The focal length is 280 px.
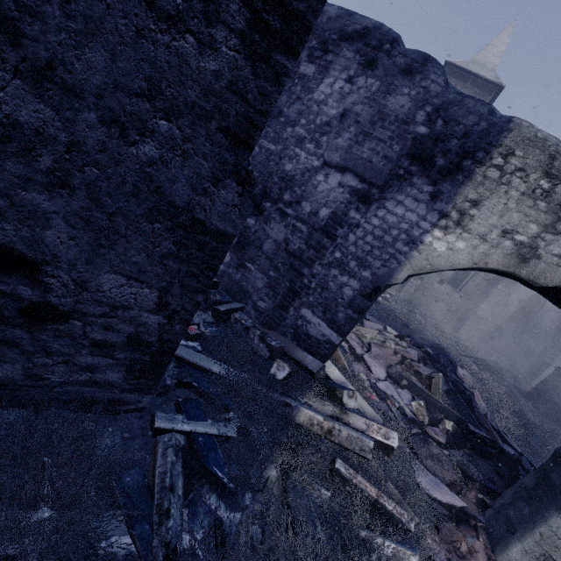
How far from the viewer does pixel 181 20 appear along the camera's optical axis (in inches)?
51.2

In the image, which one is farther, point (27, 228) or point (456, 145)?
point (456, 145)

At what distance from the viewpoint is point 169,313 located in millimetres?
2094

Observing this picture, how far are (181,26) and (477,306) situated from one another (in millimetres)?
21764

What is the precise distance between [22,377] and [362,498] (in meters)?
3.00

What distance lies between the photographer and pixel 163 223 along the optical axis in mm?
1736

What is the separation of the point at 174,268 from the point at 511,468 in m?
6.17

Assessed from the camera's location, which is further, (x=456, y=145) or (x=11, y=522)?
(x=456, y=145)

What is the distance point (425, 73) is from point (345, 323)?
10.6 feet

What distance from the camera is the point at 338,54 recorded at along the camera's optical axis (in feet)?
12.4

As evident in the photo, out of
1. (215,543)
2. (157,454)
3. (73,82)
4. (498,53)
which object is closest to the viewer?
(73,82)

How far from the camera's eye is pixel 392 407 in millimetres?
5180

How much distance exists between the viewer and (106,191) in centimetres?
153

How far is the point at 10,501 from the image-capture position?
5.10 feet

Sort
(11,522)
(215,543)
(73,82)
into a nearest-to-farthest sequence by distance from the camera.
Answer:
(73,82), (11,522), (215,543)

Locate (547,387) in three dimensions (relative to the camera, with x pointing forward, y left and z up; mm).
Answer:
(11828, -11255, -4528)

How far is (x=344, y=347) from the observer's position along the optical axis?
633cm

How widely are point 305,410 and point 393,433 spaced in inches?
47.2

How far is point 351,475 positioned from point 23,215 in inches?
131

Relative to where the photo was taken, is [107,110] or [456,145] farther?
[456,145]

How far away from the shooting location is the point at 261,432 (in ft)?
8.75

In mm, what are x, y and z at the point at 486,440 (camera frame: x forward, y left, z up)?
(4938, -3634, -2816)

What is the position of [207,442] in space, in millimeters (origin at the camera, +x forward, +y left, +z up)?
(2529, 660, -1458)
